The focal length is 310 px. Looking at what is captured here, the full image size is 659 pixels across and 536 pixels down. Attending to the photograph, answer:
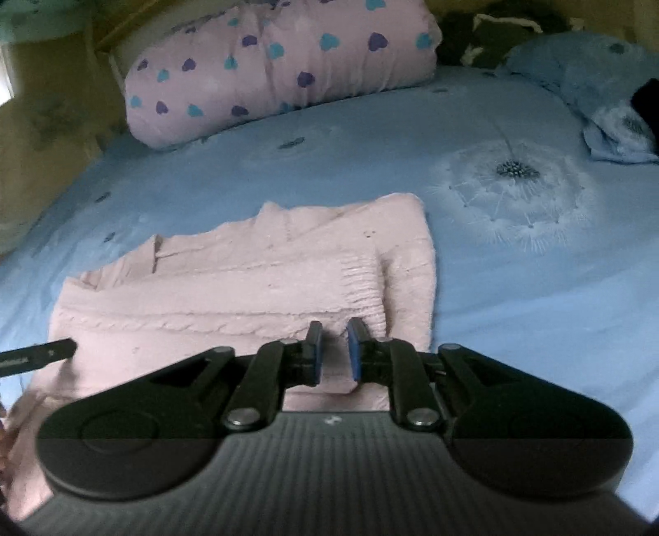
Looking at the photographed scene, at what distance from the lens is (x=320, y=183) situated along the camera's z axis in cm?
35.1

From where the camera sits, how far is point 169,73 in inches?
23.95

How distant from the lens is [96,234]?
0.466 meters

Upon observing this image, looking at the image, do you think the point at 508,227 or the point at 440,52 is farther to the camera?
the point at 440,52

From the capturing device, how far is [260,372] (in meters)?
0.077

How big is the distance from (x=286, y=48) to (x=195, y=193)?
394 mm

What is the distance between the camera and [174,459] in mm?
40

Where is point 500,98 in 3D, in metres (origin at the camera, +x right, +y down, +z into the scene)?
(0.312, -0.297, 0.461)

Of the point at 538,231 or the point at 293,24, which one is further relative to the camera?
the point at 293,24

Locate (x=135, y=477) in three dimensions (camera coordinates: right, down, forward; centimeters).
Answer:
(-3.3, 3.7, 3.3)

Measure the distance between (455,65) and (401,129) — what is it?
1.985 feet

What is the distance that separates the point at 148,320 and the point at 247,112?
64.1 centimetres

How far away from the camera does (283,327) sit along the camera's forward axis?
15.3 cm

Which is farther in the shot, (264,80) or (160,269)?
(264,80)

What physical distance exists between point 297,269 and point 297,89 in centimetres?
60.5

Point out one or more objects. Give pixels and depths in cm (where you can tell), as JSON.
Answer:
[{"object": "sweater", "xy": [247, 279], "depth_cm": 18.0}, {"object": "ribbed sleeve cuff", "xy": [362, 279], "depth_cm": 15.6}, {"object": "blue pillow", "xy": [584, 70]}]

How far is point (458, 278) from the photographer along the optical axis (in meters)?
0.191

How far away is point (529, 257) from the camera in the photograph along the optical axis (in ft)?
0.606
